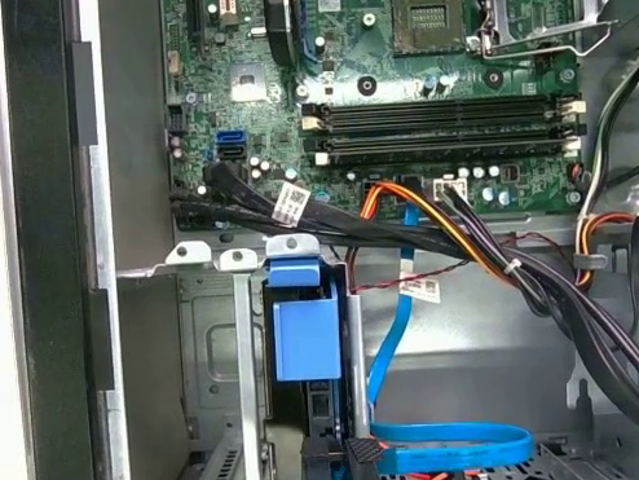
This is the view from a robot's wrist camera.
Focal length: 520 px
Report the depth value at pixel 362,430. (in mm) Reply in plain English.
Depth: 176 mm.
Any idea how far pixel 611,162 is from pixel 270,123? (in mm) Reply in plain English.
approx 207 mm
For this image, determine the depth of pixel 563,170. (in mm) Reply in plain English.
310 mm from the camera.
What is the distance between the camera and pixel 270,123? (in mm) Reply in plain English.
Depth: 309 mm.
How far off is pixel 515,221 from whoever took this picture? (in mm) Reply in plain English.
313 mm.
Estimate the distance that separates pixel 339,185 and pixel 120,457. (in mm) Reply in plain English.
It's about 195 mm.
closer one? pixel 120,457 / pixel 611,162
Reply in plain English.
The closer one is pixel 120,457.
